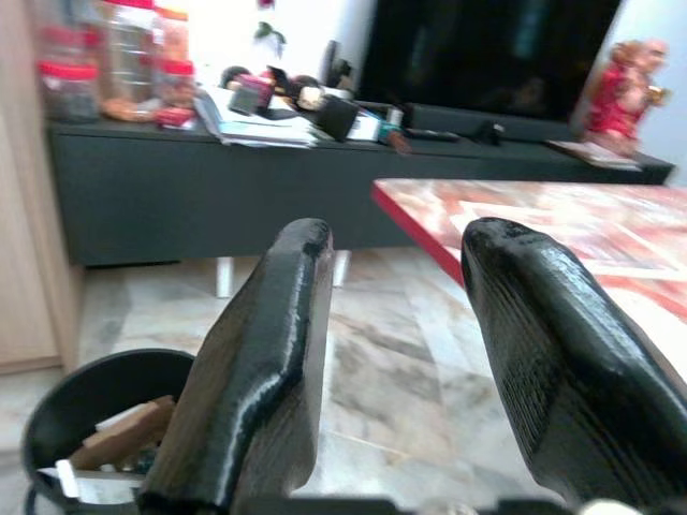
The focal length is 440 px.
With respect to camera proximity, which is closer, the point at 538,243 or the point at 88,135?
the point at 538,243

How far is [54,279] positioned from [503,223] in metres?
0.994

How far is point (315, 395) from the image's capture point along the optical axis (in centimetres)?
6.7

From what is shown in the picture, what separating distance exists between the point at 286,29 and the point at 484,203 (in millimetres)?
1086

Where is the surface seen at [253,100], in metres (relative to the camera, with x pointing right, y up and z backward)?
(-0.208, 0.344, -1.009)

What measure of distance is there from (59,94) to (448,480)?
3.765 feet

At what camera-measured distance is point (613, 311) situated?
0.201ft

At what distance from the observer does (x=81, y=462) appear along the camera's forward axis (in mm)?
636

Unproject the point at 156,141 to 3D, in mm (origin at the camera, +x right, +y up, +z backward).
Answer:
(-405, 233, -940)

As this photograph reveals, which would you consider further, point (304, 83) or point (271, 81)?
point (304, 83)

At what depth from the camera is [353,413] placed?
1068mm

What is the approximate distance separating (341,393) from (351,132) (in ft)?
2.224

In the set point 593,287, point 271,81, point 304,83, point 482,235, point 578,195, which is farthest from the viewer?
point 304,83

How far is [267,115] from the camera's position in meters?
1.027

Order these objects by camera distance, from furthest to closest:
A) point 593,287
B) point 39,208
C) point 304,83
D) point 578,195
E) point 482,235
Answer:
point 304,83, point 39,208, point 578,195, point 482,235, point 593,287

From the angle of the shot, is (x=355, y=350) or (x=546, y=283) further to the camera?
(x=355, y=350)

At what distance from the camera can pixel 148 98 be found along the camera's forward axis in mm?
1014

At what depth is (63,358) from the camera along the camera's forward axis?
967mm

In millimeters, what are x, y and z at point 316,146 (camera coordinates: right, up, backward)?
(-69, 256, -1091)

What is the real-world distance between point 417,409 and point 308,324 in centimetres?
114.3

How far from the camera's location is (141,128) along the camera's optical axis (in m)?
0.945

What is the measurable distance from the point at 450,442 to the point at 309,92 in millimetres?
1043

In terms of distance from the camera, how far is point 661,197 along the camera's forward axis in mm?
671
